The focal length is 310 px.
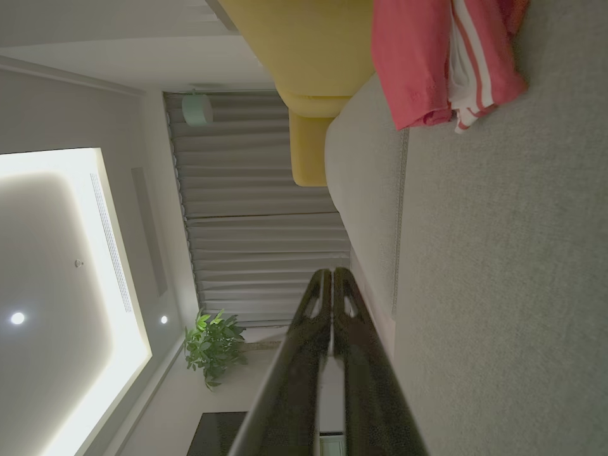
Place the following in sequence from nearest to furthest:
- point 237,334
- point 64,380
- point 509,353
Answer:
point 509,353 < point 64,380 < point 237,334

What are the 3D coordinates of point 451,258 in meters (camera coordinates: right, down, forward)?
(0.118, 0.024, 0.241)

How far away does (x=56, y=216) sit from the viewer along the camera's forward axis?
2176mm

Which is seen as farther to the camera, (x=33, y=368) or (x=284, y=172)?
(x=284, y=172)

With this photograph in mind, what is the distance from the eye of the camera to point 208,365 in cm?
312.6

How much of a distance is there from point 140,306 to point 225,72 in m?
2.263

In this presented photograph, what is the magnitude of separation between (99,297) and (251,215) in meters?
1.696

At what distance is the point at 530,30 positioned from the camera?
15.5cm

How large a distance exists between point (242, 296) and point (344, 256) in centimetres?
135.7

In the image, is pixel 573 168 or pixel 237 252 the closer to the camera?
pixel 573 168

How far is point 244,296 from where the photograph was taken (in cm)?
393.6

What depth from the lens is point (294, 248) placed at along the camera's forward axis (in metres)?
3.792

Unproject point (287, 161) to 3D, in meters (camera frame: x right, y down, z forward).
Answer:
(-0.171, -0.726, 3.548)

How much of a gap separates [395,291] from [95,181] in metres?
2.678

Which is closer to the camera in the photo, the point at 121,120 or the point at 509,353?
the point at 509,353

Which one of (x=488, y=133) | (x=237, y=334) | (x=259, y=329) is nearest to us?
(x=488, y=133)

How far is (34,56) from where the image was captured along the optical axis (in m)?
1.896

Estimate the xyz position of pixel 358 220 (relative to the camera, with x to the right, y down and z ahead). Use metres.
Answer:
(0.150, -0.021, 0.855)

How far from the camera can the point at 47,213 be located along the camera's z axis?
2114 mm

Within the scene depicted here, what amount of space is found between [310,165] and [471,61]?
8.565 feet

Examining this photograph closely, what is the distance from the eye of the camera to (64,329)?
2135 mm

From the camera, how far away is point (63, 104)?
95.54 inches

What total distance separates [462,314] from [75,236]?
2703 mm
